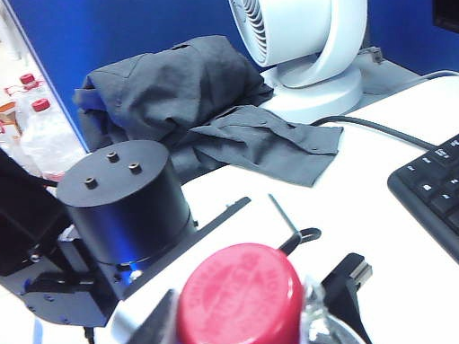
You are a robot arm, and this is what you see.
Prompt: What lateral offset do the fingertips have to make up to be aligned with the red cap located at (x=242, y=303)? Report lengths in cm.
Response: right: 0.1cm

